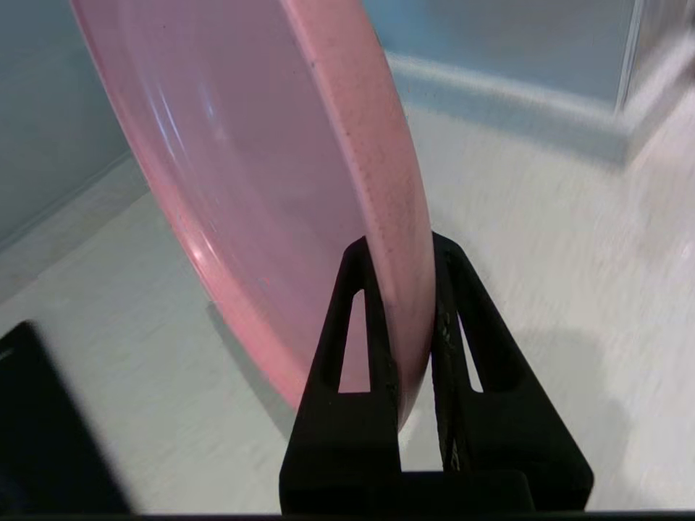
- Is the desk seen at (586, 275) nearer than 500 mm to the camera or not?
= Yes
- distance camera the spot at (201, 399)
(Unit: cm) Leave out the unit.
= 37.5
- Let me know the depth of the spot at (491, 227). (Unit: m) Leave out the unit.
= 0.395
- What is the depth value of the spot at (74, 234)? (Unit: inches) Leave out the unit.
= 22.8
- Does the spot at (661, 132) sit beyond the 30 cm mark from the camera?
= Yes
